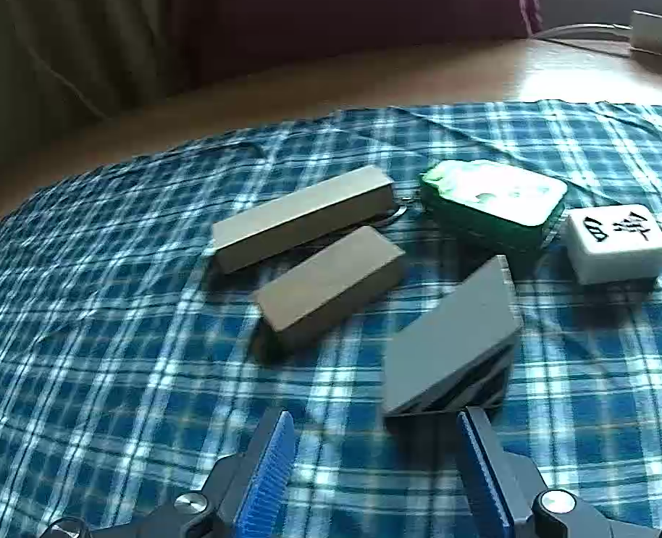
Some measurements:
Q: How far is the grey wedge at pixel x=445, y=346 from me, looking through this camera?
A: 5.1in.
Q: Let me check the distance from the grey wedge at pixel x=445, y=346 to pixel x=193, y=175.
A: 9.5in.
Q: Between pixel x=276, y=72 and pixel x=178, y=383, what's the distance?
A: 15.1in.
Q: Is pixel x=234, y=472 further away from the camera than pixel x=161, y=24?
A: No.
Q: Report the depth value at pixel x=276, y=72.
A: 17.8in.
Q: Looking at this photo, what's the depth of pixel x=292, y=236?
A: 8.2in.
Q: Find the distance between pixel x=193, y=175 and the camera.
A: 12.1in.
